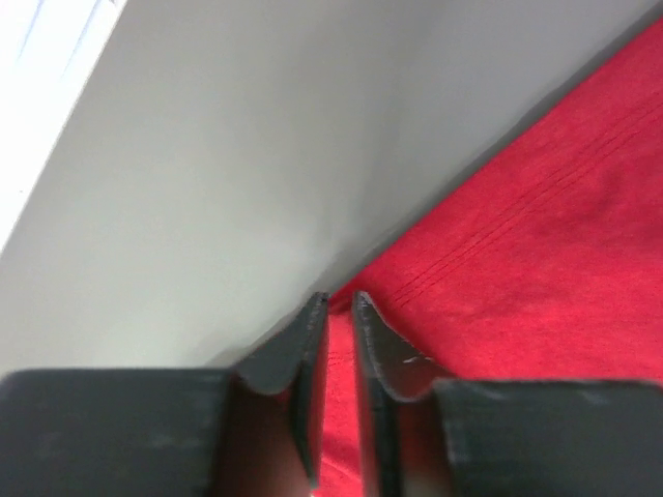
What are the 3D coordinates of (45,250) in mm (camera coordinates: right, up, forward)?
(-146, 0, 200)

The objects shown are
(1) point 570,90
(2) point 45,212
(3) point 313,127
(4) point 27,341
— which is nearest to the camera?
(1) point 570,90

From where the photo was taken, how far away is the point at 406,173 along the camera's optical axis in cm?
14.7

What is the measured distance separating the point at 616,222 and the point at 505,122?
0.053 metres

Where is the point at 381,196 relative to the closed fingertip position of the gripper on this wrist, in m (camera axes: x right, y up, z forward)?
(0.016, 0.039, 0.004)

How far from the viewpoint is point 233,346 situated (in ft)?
0.678

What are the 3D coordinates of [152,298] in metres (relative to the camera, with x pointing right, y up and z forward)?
(-0.092, -0.025, 0.201)

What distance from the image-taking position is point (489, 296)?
0.532 ft

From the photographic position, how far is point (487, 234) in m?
0.150

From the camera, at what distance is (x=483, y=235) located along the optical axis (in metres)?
0.151

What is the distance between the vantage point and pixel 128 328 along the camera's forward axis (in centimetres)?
21.5

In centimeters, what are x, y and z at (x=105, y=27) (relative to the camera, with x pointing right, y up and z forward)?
(-8.3, 8.0, 14.4)

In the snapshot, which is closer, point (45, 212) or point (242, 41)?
point (242, 41)

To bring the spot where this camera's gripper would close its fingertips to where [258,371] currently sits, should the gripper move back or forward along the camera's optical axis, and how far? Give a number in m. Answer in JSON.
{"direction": "back", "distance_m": 0.073}

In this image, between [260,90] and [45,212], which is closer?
[260,90]

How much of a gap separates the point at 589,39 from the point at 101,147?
0.594 ft

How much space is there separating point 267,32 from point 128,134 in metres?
0.071

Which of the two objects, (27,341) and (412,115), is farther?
(27,341)

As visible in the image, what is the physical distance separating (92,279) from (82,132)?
0.076m

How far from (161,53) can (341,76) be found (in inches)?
2.62

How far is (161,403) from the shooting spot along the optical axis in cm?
3.3

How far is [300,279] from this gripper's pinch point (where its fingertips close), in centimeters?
3.4

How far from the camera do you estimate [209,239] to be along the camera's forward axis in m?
0.178

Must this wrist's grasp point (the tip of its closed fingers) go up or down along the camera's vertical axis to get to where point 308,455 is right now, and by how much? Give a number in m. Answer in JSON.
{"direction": "down", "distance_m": 0.022}

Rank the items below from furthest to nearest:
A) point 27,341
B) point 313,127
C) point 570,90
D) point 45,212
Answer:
point 27,341
point 45,212
point 313,127
point 570,90

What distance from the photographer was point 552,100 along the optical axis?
0.419ft
